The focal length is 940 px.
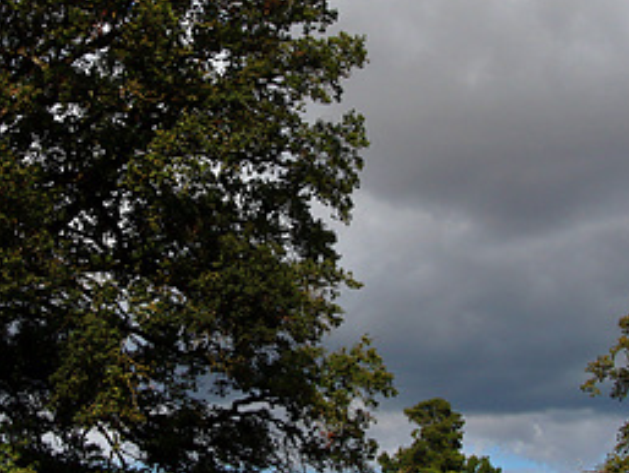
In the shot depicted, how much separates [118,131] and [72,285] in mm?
3746

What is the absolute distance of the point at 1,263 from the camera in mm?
19252

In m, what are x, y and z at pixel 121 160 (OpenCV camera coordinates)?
(-4.58, -1.80, 21.83)

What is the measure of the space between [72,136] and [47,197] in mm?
2616

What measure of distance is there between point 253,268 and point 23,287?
501cm

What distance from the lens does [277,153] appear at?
22.8m

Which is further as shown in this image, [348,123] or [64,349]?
[348,123]

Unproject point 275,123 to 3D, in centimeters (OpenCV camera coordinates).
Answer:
(-93, -264, 2167)

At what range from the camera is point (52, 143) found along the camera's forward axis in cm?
2197

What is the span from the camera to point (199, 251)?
21.9 m

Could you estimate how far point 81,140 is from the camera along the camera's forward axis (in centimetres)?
2163

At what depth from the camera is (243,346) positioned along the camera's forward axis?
69.2 ft

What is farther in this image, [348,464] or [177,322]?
[348,464]

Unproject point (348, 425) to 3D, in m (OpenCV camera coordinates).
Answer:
(0.77, 4.42, 22.61)

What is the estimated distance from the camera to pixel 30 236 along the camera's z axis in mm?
19794

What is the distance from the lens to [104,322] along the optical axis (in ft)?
62.1

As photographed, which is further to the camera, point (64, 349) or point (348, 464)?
point (348, 464)

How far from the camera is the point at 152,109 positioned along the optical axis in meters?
21.9

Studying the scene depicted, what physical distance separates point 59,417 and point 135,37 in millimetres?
8899

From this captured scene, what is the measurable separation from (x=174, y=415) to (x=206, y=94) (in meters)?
7.50

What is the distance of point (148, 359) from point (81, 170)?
4762mm
